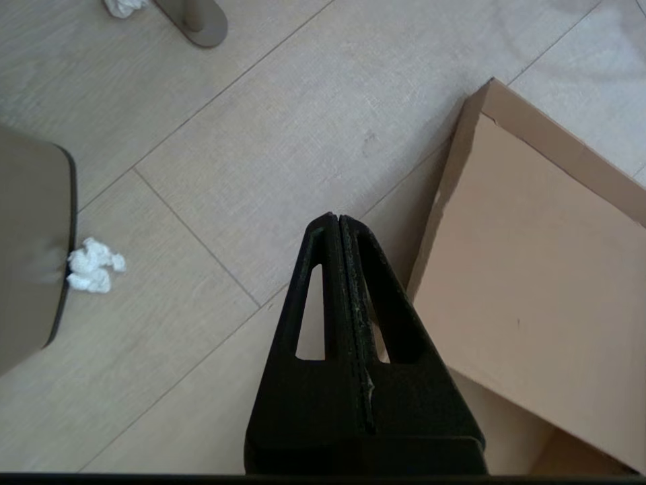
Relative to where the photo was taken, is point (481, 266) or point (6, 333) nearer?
point (6, 333)

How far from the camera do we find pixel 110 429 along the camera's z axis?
1.494 feet

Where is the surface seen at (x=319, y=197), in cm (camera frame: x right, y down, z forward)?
(-0.5, -5.1, 49.5)

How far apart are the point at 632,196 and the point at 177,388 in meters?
0.585

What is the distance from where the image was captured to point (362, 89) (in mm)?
499

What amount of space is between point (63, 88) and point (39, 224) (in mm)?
161

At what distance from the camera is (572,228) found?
52.5cm

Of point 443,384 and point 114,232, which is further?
point 114,232

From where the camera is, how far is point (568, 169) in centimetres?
54.2

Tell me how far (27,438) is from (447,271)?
458mm

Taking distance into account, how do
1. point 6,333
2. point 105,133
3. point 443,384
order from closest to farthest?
point 443,384, point 6,333, point 105,133

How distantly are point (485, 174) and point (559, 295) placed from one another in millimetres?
152

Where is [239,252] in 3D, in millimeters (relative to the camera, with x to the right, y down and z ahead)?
(-91, 11, 478)

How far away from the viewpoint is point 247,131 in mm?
471

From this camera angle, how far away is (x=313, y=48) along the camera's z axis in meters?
0.482

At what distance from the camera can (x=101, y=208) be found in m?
0.440

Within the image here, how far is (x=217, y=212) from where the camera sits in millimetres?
469

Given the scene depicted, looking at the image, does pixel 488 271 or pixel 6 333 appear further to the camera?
pixel 488 271

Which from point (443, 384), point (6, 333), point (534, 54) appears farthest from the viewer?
point (534, 54)

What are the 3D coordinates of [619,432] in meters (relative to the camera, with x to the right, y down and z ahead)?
(0.308, 0.198, 0.469)

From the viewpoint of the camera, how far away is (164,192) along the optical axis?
45.4cm

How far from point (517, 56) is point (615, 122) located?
16.1 cm

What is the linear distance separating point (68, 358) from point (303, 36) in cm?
42.3
